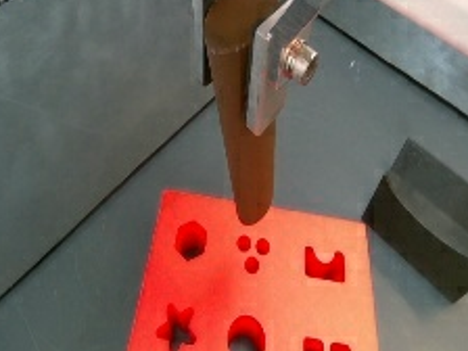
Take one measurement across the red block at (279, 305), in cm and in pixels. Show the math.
Actual size ~ 22.8 cm
Edges: (138, 305), (372, 305)
Size in pixels = 372 - 138 = 234 px
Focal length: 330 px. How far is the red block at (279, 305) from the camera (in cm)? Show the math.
Distance from the camera = focal length * actual size / size in pixels = 330 * 22.8 / 234 = 32.2 cm
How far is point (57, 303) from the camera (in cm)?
36.9
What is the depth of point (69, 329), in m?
0.36
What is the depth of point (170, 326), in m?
0.33
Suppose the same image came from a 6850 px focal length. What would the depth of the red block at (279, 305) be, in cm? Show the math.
Distance from the camera = focal length * actual size / size in pixels = 6850 * 22.8 / 234 = 667.4 cm
